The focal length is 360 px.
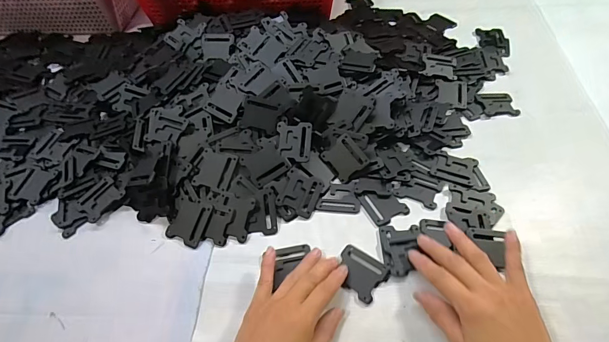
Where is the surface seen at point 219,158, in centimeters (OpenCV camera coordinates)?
(-10.2, -1.5, 43.1)

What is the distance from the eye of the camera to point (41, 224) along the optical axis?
16.82 inches

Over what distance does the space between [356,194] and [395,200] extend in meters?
0.044

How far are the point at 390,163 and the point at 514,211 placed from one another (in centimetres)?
14.5

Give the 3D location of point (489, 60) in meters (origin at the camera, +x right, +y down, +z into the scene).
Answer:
(0.286, -0.171, 0.558)

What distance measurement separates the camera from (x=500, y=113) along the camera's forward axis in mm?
497

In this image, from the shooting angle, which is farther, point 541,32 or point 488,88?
point 541,32

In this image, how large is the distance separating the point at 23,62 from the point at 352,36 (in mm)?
583

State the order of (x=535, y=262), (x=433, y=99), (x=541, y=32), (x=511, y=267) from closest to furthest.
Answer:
(x=511, y=267), (x=535, y=262), (x=433, y=99), (x=541, y=32)

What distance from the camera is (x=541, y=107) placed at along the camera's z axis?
1.651 ft

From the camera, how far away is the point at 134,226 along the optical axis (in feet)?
1.372

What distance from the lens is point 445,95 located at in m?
0.514

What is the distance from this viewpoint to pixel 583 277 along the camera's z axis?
0.356 metres

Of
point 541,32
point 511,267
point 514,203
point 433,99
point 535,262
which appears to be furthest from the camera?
point 541,32

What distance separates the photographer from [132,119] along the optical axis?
1.592ft

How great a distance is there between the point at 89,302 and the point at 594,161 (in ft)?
1.947

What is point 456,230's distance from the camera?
0.355 meters

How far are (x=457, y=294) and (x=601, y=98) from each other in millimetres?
406

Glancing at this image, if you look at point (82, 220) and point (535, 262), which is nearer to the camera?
point (535, 262)

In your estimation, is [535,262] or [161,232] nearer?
[535,262]

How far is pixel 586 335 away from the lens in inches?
12.81

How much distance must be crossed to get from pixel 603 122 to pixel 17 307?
729 millimetres

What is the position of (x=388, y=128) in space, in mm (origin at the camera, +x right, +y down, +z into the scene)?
(105, -53, 451)
